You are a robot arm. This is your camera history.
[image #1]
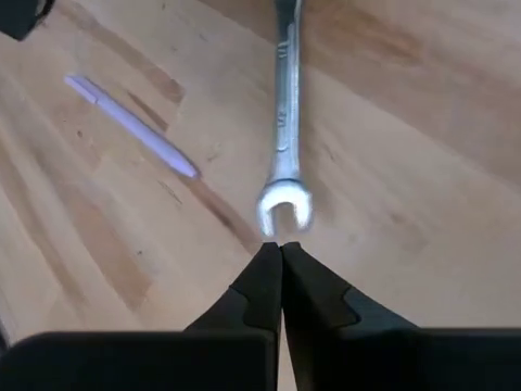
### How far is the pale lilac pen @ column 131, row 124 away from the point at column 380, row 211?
about 16.0cm

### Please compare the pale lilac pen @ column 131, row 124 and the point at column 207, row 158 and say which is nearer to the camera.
the point at column 207, row 158

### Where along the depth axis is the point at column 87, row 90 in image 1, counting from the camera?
about 24.5cm

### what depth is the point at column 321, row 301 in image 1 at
about 6.8cm

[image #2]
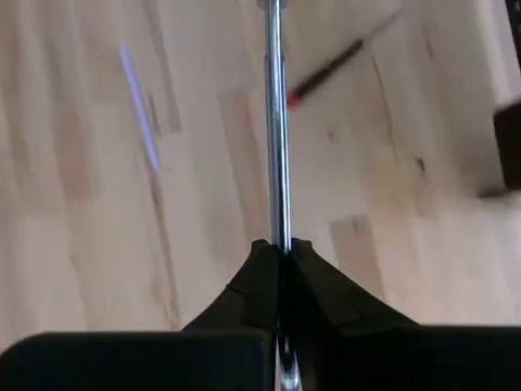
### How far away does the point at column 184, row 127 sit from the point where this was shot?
about 36.9cm

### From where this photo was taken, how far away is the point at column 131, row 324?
about 35.2cm

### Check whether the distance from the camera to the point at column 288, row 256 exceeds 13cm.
no

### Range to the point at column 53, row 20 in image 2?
about 36.5cm

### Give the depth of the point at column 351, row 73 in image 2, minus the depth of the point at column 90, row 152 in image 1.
14.5cm

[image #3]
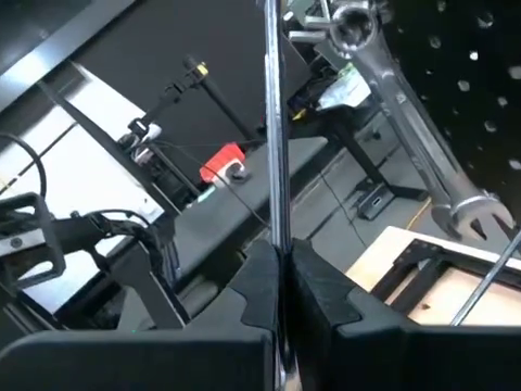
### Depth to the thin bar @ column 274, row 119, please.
about 9.4cm

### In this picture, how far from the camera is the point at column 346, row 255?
about 227.5cm

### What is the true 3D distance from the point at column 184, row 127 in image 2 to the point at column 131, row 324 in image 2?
about 20.9cm

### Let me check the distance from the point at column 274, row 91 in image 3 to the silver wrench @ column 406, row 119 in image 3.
about 8.4cm

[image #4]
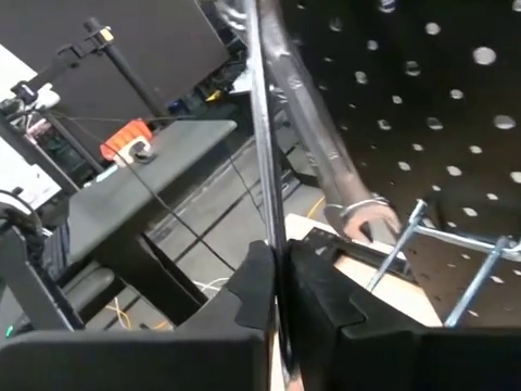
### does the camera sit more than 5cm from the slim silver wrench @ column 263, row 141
yes

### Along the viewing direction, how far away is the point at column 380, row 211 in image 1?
about 14.3cm

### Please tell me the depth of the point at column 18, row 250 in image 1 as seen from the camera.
about 29.2cm

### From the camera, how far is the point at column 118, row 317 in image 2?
about 35.1cm

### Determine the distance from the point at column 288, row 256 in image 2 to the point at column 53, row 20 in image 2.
about 41.0cm

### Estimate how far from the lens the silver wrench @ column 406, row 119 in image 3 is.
about 15.3cm

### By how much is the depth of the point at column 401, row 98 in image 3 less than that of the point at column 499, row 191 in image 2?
24.4cm

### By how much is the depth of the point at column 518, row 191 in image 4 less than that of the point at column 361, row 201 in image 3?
248.4cm

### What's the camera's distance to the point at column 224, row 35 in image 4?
about 315.4cm

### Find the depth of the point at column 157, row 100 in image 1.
about 20.9cm

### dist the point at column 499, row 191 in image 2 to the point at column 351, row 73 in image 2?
about 20.9cm

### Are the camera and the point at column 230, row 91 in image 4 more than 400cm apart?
no

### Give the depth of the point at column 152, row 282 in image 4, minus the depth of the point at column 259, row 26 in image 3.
-229.0cm

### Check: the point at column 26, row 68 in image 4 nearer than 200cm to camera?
no

